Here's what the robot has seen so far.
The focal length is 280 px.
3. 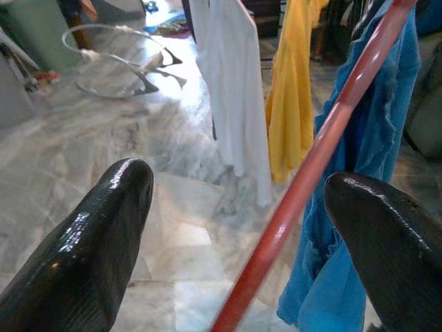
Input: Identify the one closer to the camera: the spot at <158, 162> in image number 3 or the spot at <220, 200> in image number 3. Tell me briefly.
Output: Closer: the spot at <220, 200> in image number 3
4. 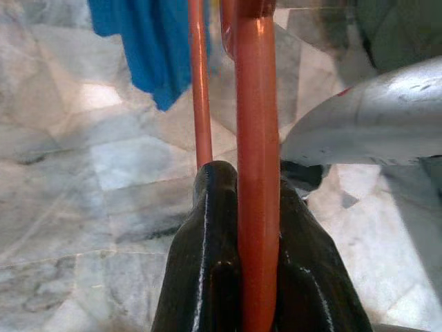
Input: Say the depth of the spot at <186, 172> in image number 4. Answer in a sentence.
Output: That's 82.4 centimetres.
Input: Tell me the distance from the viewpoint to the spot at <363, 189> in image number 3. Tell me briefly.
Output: Close to 8.3 centimetres.
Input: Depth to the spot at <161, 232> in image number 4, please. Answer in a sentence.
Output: Its depth is about 77.4 centimetres.
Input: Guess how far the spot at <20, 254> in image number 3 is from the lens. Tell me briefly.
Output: Around 103.8 centimetres.
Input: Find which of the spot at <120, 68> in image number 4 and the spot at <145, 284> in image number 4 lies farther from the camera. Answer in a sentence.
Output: The spot at <120, 68> in image number 4 sits farther back.
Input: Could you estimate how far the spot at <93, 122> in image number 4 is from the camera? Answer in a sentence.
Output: It's about 85.6 centimetres away.
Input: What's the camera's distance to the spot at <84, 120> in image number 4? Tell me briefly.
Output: 85.8 centimetres, roughly.
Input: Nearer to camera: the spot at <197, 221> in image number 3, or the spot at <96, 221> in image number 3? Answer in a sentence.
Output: Pretty sure it's the spot at <96, 221> in image number 3.
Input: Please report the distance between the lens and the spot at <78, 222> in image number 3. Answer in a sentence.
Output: It's roughly 6.3 centimetres from the lens.
